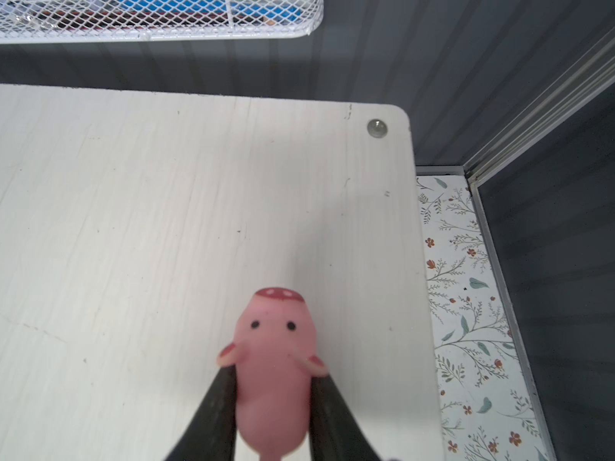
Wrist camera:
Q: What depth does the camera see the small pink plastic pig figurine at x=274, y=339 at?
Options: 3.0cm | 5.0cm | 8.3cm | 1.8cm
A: 8.3cm
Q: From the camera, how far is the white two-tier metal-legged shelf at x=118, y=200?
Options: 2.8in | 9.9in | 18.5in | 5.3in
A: 5.3in
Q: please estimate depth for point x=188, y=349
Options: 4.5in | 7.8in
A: 4.5in
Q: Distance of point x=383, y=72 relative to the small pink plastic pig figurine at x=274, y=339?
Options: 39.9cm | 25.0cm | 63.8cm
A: 39.9cm
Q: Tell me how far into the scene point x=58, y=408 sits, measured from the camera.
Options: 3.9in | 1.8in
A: 3.9in
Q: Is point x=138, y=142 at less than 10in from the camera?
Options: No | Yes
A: Yes
